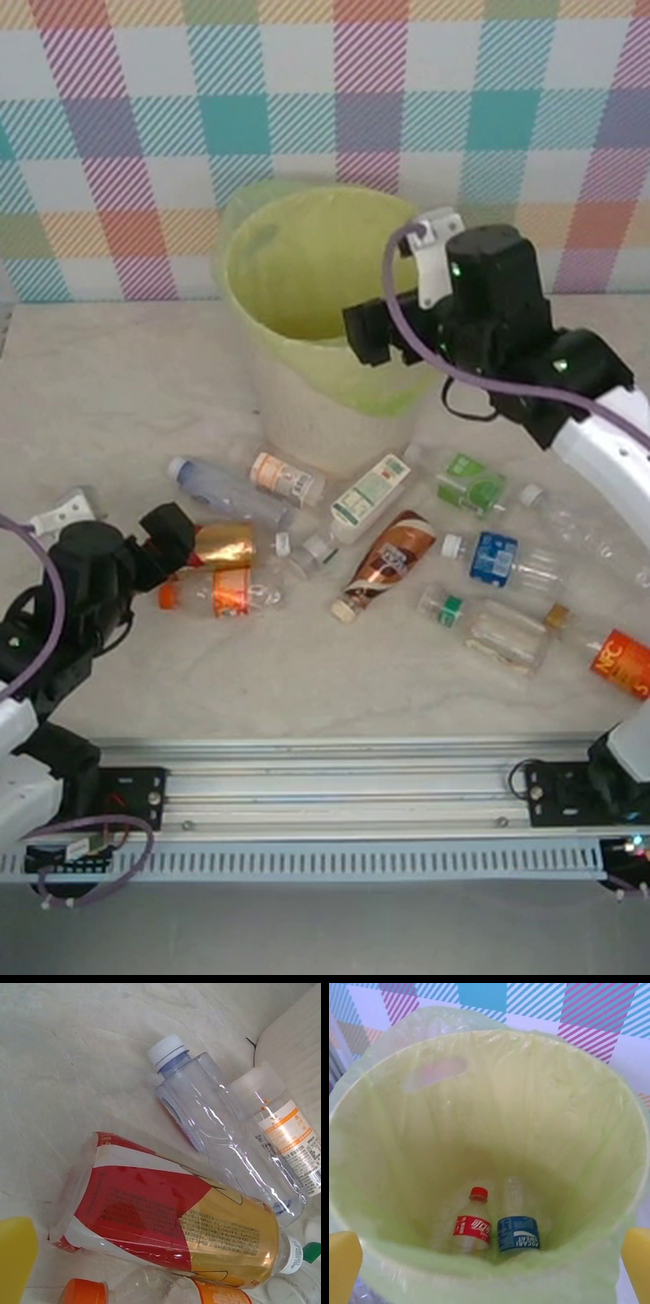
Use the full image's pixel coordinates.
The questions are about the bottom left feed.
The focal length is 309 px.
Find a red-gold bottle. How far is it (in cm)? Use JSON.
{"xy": [176, 1214], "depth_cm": 17.3}
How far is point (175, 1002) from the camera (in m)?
0.333
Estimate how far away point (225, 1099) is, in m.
0.259
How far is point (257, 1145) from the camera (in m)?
0.265
